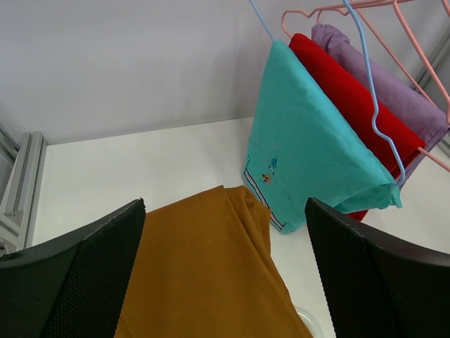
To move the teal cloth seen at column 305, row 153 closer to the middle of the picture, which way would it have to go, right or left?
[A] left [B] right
A
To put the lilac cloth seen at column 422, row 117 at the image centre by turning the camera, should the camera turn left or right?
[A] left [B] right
B
